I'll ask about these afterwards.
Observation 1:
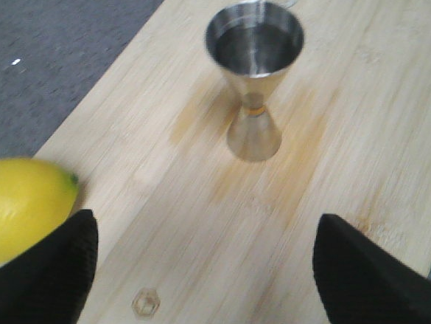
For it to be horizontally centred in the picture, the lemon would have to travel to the right.
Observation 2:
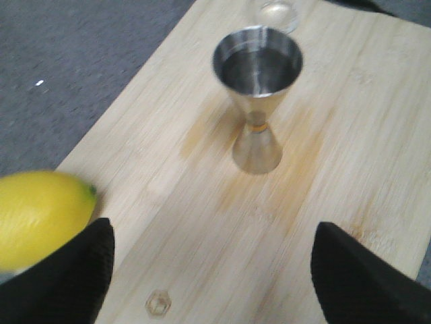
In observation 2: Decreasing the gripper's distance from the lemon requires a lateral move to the left.
